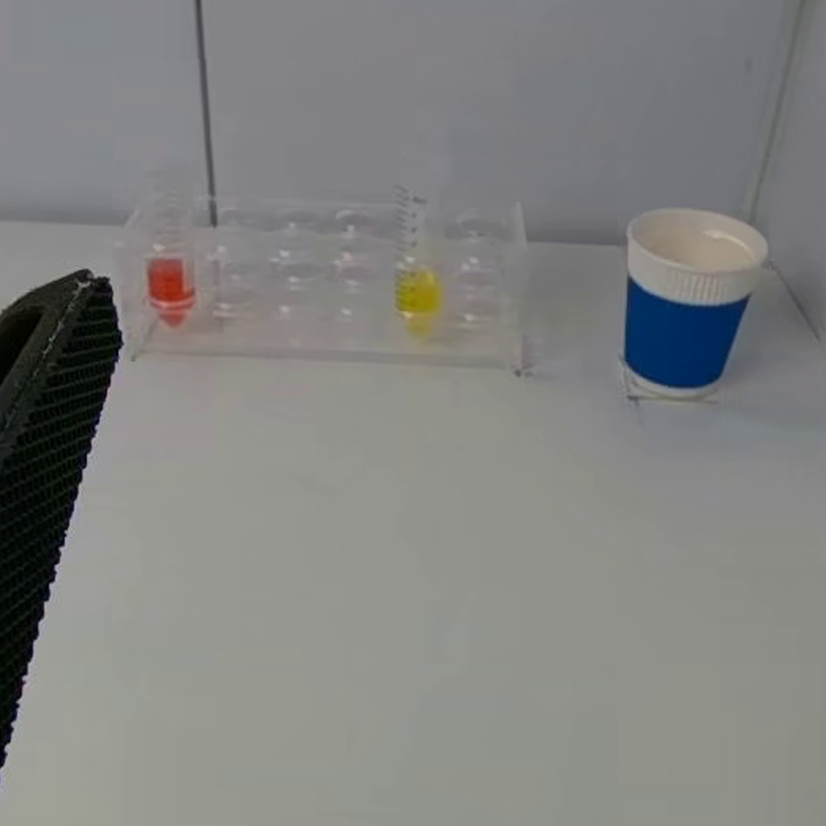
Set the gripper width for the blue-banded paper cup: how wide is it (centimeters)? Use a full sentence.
Measured across, the blue-banded paper cup comes to 6.4 cm.
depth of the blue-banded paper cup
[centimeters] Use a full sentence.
Looking through the camera, the blue-banded paper cup is about 58.9 cm away.
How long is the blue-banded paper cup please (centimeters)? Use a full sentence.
The physical length of the blue-banded paper cup comes to roughly 10.9 cm.
